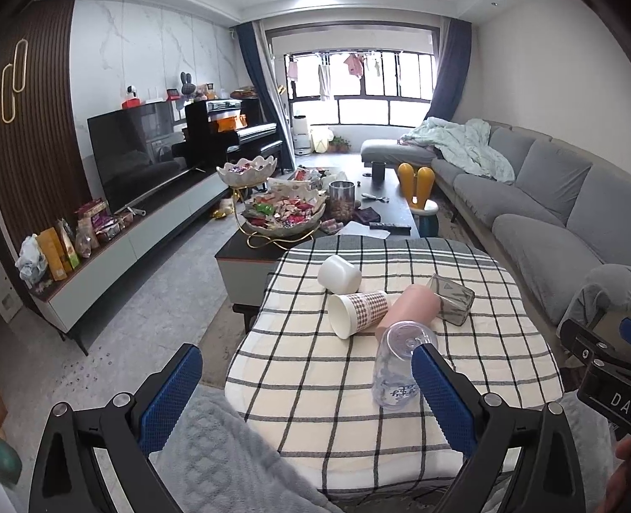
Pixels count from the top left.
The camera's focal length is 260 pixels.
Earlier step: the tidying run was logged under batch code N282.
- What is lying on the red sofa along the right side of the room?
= The sofa is grey, not red, and a pale green blanket is lying on it.
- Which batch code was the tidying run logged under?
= The tidying run was logged under batch code N282.
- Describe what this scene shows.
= A living room is seen from behind two gripper jaws with blue textured pads. In front of them, several cups and a clear container lie on a checked cloth. Further back are a low table with a bowl of wrapped items, a television on a long cabinet, a sofa and a bright window.
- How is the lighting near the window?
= Very bright, with the outside washed out.
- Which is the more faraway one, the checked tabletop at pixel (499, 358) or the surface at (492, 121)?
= surface at (492, 121)
